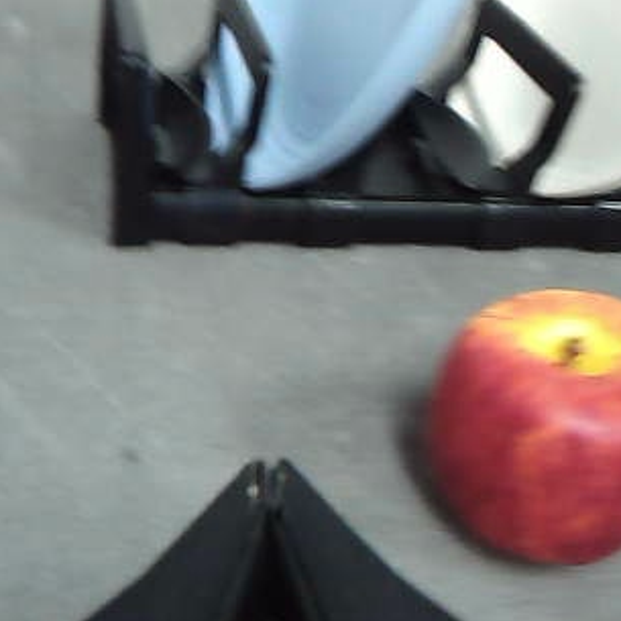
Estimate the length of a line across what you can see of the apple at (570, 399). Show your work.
Physical span ≈ 7.7 cm
Endpoints: (519, 555), (605, 296)
Apparent span = √((605 − 519)² + (555 − 296)²) = 273 px
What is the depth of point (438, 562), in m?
0.269
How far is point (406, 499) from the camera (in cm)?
28.6
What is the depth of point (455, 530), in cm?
27.9
